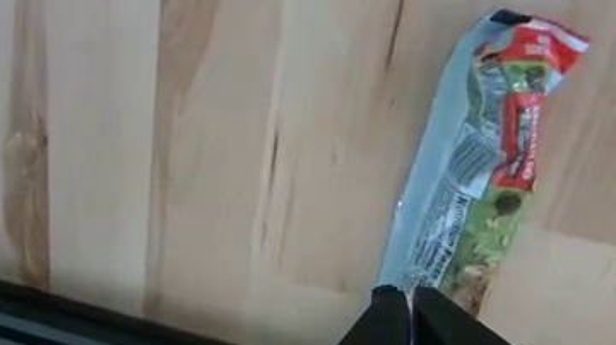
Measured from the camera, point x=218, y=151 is 214 mm away.
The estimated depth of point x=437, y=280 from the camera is 178 mm.
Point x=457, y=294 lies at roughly 175 mm from the camera.
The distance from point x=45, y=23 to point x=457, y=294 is 176 mm.
